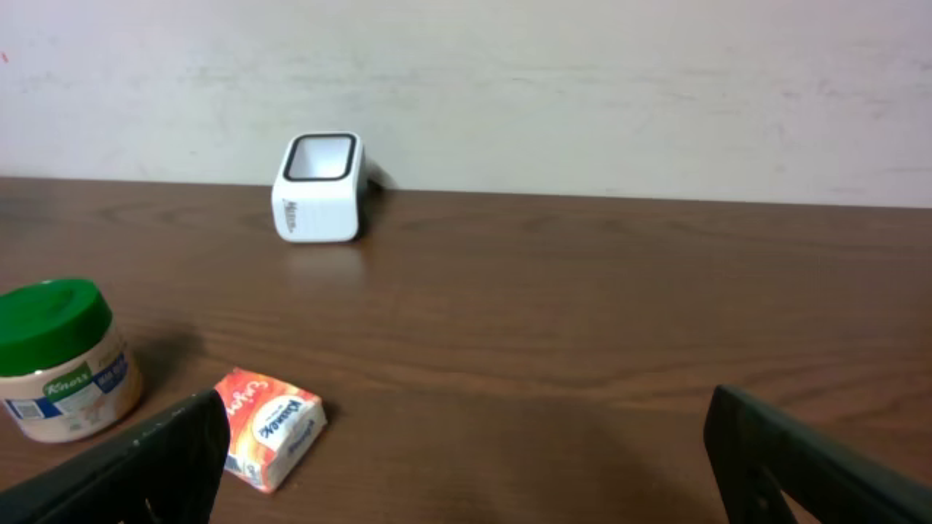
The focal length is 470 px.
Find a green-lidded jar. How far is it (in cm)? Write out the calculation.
Pixel: (69, 371)
Edges: (24, 286), (91, 433)
Apparent span = √((91 − 24)² + (433 − 286)²) = 162 px
Actual span ≈ 10.0 cm
Depth = focal length × actual span / apparent span = 470 × 10.0 / 162 = 29.0 cm
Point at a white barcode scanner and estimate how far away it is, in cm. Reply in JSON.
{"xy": [318, 188], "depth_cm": 47.7}
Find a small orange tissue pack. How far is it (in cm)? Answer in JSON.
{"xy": [277, 417], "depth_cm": 27.3}
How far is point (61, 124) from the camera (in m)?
0.640
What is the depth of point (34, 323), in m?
0.264
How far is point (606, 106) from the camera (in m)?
0.540
